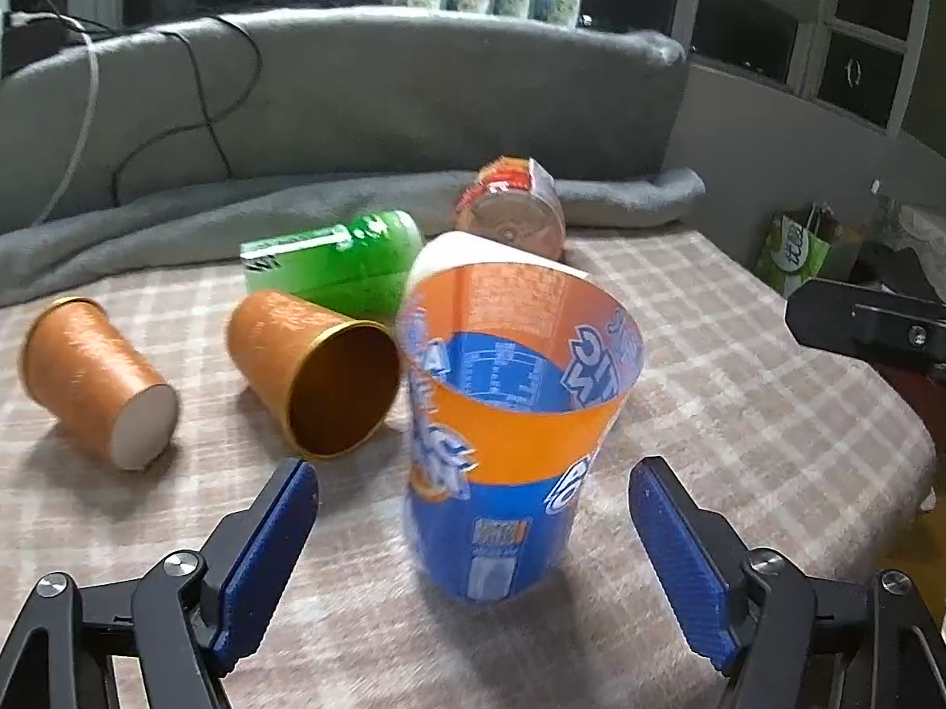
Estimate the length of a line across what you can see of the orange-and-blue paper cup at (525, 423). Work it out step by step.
Real size ≈ 5.8 cm
Edge pixels: (408, 428), (615, 420)
Size in the image = √((615 − 408)² + (428 − 420)²) = 207 px
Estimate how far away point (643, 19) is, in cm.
120.6
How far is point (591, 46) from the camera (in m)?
0.428
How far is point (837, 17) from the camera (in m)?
1.257
